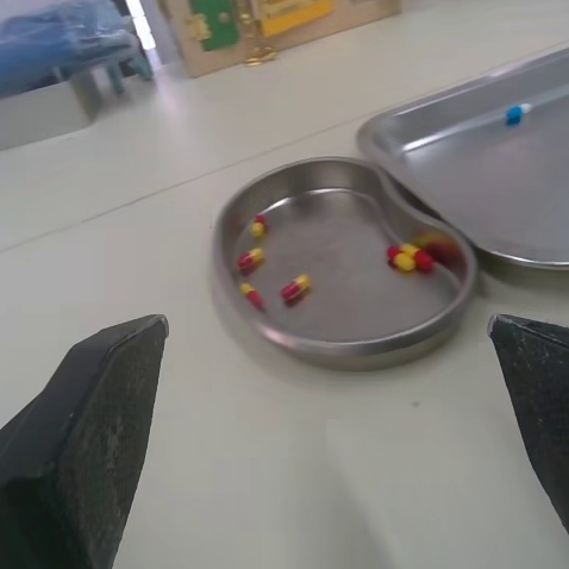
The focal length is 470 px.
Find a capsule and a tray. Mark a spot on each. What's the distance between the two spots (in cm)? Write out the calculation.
Capsule: at (300, 286), depth: about 23.6 cm
Tray: at (368, 316), depth: about 22.3 cm
Difference in the image plane: about 3.5 cm
Depth difference = 23.6 - 22.3 = 1.3 cm
Straight-line distance = sqrt(difference in the image plane^2 + depth difference^2) = sqrt(3.5^2 + 1.3^2) = 3.7 cm
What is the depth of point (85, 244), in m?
0.32
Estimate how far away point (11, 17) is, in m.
0.49
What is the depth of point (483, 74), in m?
0.41
